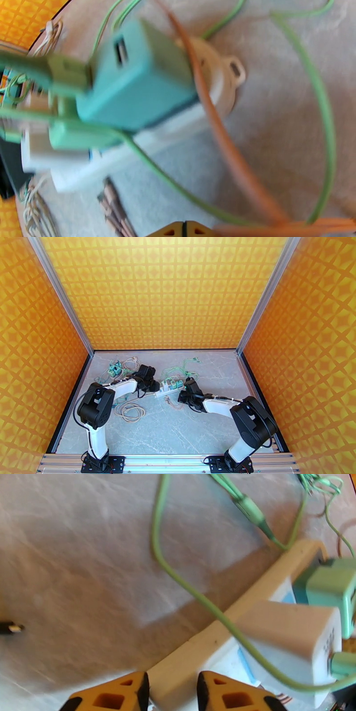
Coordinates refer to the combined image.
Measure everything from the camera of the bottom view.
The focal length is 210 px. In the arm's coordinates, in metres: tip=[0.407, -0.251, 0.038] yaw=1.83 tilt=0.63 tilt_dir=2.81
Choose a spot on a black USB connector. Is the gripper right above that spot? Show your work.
Black USB connector: at (2, 628)
Where the gripper would land: (170, 669)
Offset right in the picture ≈ -0.089 m
Offset up in the picture ≈ 0.018 m
Picture right, in the arm's axes = (cos(yaw), sin(yaw)) = (cos(1.83), sin(1.83)) = (-0.256, 0.967)
Picture up, in the arm's axes = (-sin(yaw), cos(yaw)) = (-0.967, -0.256)
Move = offset right × picture right + offset up × picture up = -0.089 × (-0.256, 0.967) + 0.018 × (-0.967, -0.256) = (0.005, -0.091) m
Goal = tip + move = (0.407, -0.251) + (0.005, -0.091) = (0.412, -0.342) m
Distance to move = √(0.005² + (-0.091)²) = 0.091 m
Lined up (within 0.02 m)? 0.091 ≥ 0.02, so no
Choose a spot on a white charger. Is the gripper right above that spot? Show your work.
White charger: at (289, 632)
Where the gripper would land: (170, 669)
Offset right in the picture ≈ 0.041 m
Offset up in the picture ≈ 0.022 m
Picture right, in the arm's axes = (cos(yaw), sin(yaw)) = (cos(1.83), sin(1.83)) = (-0.256, 0.967)
Picture up, in the arm's axes = (-sin(yaw), cos(yaw)) = (-0.967, -0.256)
Move = offset right × picture right + offset up × picture up = 0.041 × (-0.256, 0.967) + 0.022 × (-0.967, -0.256) = (-0.032, 0.034) m
Goal = tip + move = (0.407, -0.251) + (-0.032, 0.034) = (0.375, -0.217) m
Distance to move = √((-0.032)² + 0.034²) = 0.047 m
Lined up (within 0.02 m)? 0.047 ≥ 0.02, so no
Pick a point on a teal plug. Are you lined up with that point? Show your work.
Teal plug: at (330, 589)
Where the gripper would land: (170, 669)
Offset right in the picture ≈ 0.091 m
Offset up in the picture ≈ 0.040 m
Picture right, in the arm's axes = (cos(yaw), sin(yaw)) = (cos(1.83), sin(1.83)) = (-0.256, 0.967)
Picture up, in the arm's axes = (-sin(yaw), cos(yaw)) = (-0.967, -0.256)
Move = offset right × picture right + offset up × picture up = 0.091 × (-0.256, 0.967) + 0.040 × (-0.967, -0.256) = (-0.062, 0.078) m
Goal = tip + move = (0.407, -0.251) + (-0.062, 0.078) = (0.345, -0.173) m
Distance to move = √((-0.062)² + 0.078²) = 0.100 m
Lined up (within 0.02 m)? 0.100 ≥ 0.02, so no
